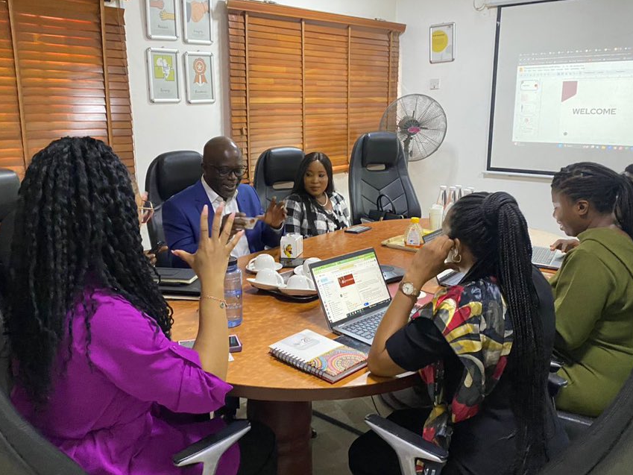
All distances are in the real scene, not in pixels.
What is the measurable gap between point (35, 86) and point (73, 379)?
7.24 feet

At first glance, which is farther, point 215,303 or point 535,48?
point 535,48

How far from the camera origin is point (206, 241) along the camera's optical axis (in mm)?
1220

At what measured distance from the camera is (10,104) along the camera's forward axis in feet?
8.50

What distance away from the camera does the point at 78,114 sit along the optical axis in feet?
9.37

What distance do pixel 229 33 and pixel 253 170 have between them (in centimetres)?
93

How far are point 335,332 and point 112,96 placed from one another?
2.16m

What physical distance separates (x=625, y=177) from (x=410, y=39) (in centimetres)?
343

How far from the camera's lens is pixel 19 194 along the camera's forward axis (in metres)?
1.04

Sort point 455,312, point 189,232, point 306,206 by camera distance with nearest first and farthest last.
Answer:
point 455,312, point 189,232, point 306,206

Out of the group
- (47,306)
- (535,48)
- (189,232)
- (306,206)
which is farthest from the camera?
(535,48)

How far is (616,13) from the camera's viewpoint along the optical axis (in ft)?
12.3

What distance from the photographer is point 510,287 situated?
3.78 feet

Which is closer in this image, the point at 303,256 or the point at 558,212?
the point at 558,212

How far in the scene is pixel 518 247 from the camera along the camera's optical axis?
1.16 metres

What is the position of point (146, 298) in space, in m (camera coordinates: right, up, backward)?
(-0.36, -0.13, -1.12)

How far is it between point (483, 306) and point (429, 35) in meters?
4.00

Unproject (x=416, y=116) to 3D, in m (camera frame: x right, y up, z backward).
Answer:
(0.80, 0.97, -4.36)

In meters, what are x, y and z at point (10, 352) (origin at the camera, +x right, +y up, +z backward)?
(-0.59, -0.22, -1.02)

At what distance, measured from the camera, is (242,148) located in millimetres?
3697

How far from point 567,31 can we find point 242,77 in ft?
7.79

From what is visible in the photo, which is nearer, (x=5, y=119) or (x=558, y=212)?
(x=558, y=212)

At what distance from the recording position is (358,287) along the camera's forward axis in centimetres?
167
